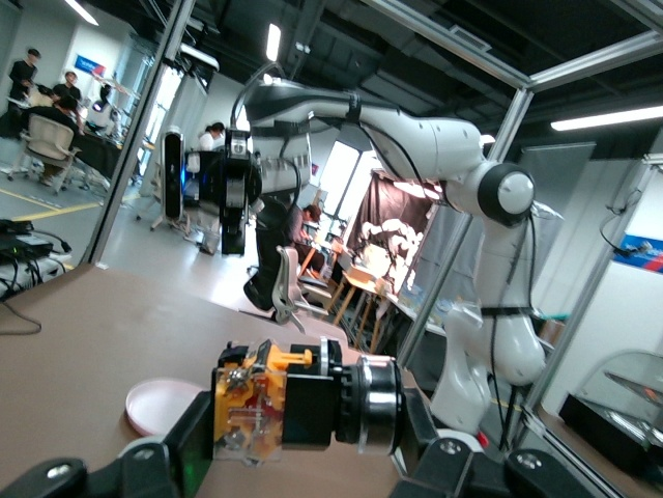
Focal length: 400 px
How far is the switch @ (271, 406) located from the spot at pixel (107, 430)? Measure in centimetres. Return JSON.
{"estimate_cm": 65.7}
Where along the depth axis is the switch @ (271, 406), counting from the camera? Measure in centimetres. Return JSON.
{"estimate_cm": 15.3}
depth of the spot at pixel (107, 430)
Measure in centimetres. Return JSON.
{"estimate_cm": 65.7}
